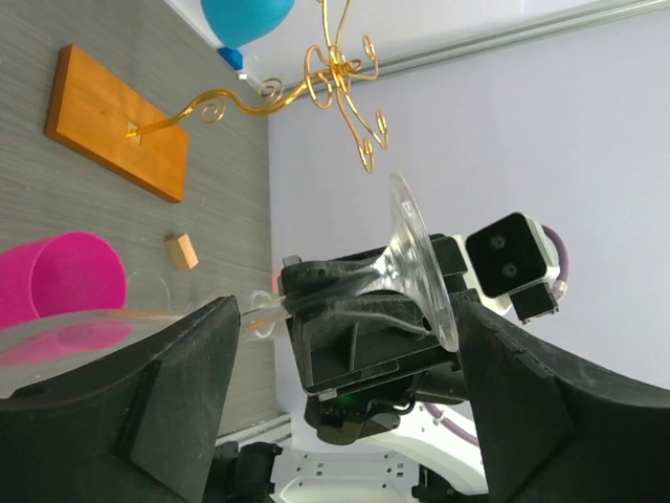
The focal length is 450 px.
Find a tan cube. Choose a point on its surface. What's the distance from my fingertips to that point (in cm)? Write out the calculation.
Where the fingertips would meet: at (343, 308), depth ≈ 14.9 cm
Tan cube: at (179, 246), depth ≈ 66.6 cm
Forward = object depth − fingertip depth = 66.6 − 14.9 = 51.7 cm
Right of the fingertips ≈ -25.4 cm
Down from the fingertips ≈ -2.7 cm
Straight-line distance = √(forward² + right² + down²) = √(51.7² + (-25.4)² + (-2.7)²) = 57.7 cm
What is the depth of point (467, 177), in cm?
91.6
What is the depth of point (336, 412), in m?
0.335
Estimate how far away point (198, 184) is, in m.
0.763
